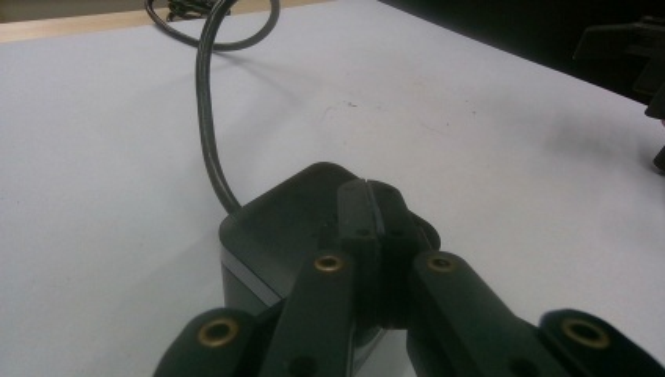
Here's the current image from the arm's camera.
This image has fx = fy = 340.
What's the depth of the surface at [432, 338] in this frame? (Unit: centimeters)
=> 6.4 cm
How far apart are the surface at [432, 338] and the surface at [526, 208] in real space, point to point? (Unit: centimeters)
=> 20.9 cm
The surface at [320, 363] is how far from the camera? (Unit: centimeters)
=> 4.9 cm
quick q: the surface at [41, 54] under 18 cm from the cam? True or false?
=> false
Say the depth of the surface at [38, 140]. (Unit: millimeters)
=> 203 mm
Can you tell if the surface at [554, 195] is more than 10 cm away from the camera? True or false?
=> true
